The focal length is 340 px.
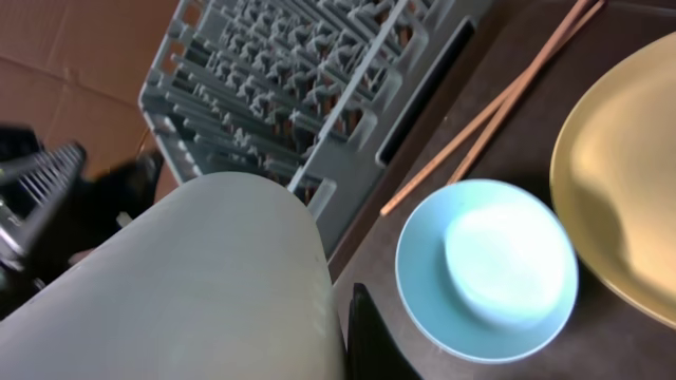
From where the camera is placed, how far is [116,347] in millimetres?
56

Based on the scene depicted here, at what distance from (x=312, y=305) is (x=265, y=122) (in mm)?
434

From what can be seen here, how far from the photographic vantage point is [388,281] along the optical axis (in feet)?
1.053

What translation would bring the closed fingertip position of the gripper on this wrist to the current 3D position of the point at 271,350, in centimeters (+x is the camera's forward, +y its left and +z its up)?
(-3.2, 1.1, 0.5)

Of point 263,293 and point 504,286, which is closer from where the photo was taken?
point 263,293

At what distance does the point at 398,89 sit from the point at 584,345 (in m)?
0.228

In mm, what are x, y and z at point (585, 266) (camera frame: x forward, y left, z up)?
(212, -156, -48)

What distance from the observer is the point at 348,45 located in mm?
410

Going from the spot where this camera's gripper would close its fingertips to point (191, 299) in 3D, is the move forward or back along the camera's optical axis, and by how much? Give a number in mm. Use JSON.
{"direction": "back", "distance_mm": 29}

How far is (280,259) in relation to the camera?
83 millimetres

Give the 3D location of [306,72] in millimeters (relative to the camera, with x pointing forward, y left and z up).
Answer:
(447, 37, 152)

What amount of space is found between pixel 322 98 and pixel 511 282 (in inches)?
11.09

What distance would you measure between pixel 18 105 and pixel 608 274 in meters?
0.957

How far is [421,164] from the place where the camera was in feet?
1.060

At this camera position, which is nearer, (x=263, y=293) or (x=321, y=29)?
(x=263, y=293)

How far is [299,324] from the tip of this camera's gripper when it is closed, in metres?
0.027

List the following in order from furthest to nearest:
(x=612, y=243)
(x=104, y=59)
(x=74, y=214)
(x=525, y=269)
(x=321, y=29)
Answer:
(x=104, y=59) > (x=321, y=29) > (x=74, y=214) > (x=525, y=269) > (x=612, y=243)

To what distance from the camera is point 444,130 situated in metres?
0.315

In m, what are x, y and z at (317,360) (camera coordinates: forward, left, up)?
(0.064, 0.003, -0.032)

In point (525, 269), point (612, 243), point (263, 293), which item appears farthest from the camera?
point (525, 269)

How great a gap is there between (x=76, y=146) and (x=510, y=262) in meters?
0.326

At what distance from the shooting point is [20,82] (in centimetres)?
66.5

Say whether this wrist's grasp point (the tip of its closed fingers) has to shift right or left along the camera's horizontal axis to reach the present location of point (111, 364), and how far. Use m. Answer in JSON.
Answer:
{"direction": "left", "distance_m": 0.035}

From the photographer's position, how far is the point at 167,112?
57.9cm

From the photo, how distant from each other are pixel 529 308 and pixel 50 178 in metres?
0.349

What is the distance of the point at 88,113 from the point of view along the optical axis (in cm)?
75.1

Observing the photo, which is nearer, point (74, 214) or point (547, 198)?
point (547, 198)
